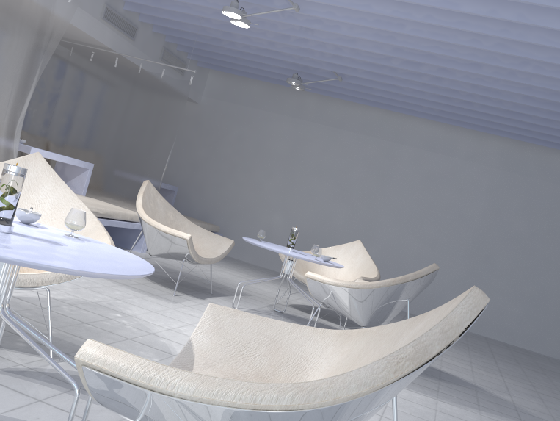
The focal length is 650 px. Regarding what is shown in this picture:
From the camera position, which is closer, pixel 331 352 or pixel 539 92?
pixel 331 352

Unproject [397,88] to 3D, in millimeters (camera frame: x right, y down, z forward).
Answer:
(1319, -1367, 7324)

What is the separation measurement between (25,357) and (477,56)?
433cm

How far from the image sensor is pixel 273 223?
9131mm

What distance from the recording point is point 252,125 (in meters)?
9.33

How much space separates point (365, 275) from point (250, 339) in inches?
162

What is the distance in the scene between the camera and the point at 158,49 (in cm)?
804

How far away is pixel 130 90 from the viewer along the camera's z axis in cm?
699

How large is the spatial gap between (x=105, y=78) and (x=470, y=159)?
4677mm

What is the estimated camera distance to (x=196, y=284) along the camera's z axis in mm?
5628

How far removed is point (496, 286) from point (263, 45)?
4230 mm

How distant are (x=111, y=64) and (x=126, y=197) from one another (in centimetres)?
146

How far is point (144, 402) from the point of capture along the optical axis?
120 cm

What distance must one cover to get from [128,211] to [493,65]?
11.9ft

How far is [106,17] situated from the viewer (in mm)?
6823

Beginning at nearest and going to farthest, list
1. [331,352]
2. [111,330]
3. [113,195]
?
[331,352], [111,330], [113,195]

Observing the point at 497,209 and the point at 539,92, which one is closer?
the point at 539,92

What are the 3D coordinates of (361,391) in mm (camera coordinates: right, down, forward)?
(148, 330, 1178)

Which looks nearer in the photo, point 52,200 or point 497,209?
point 52,200

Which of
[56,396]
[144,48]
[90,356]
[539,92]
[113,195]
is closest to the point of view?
[90,356]

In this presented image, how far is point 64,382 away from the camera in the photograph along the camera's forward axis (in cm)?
233

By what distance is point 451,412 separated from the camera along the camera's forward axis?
11.7 ft

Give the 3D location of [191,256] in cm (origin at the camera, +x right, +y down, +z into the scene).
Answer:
(-65, 34, 480)
